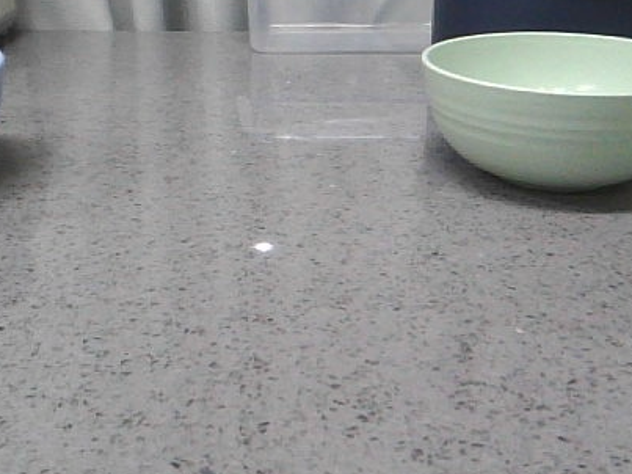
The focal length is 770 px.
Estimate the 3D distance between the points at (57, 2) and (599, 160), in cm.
58.3
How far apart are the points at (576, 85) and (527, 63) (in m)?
0.029
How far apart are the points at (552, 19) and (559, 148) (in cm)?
18.5
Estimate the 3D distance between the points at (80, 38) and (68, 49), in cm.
1.7
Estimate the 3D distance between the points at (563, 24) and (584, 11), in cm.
1.4
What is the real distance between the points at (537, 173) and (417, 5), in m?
0.464
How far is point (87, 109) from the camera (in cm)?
77.3
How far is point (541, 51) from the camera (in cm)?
43.0
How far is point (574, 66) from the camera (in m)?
0.428
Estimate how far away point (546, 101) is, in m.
0.314
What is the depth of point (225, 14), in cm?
77.0
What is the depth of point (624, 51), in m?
0.411
